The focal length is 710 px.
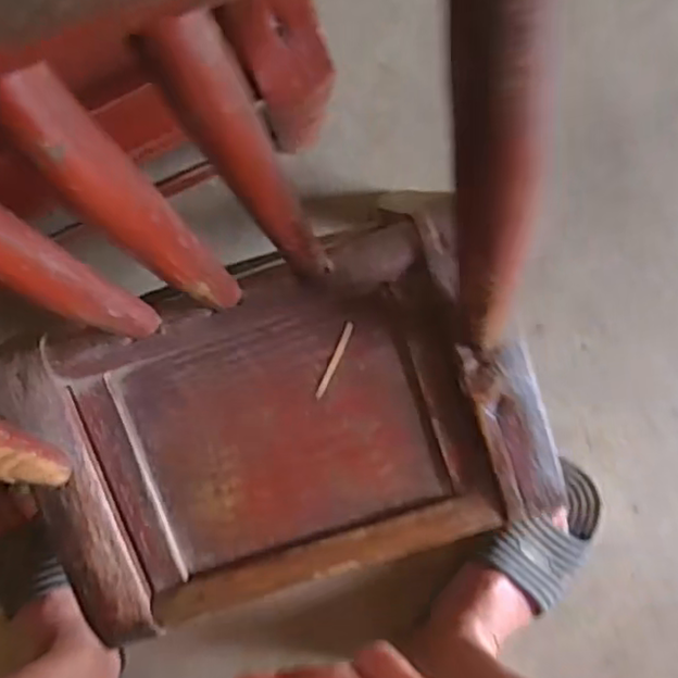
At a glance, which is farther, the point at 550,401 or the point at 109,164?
the point at 550,401

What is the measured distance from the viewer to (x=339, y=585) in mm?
805

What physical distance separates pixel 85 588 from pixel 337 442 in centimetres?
19.9

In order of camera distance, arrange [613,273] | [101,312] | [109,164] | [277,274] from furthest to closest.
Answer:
1. [613,273]
2. [277,274]
3. [101,312]
4. [109,164]

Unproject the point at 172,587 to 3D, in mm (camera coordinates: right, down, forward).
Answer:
(-121, 180, 509)

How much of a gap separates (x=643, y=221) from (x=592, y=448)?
0.785 ft

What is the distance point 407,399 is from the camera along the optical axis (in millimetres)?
498

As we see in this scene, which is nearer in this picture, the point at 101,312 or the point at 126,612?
the point at 101,312

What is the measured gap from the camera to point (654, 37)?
69.3 centimetres

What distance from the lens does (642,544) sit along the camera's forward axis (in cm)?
75.7

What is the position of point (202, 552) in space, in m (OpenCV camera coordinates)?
(-0.099, 0.155, 0.511)

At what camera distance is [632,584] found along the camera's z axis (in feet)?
2.497

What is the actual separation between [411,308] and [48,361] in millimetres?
244

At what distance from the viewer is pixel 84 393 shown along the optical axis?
1.590ft

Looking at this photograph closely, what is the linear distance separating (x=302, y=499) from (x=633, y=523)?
17.05 inches

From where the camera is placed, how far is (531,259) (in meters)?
0.723

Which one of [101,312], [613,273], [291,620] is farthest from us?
[291,620]

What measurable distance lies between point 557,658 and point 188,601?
482 mm

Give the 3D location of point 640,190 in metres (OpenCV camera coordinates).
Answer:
(0.302, -0.149, 0.719)

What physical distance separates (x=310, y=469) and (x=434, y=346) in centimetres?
12.4

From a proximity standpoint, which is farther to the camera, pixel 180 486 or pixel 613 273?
pixel 613 273

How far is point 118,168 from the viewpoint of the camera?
24.5 cm

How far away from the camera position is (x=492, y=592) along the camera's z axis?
687 mm
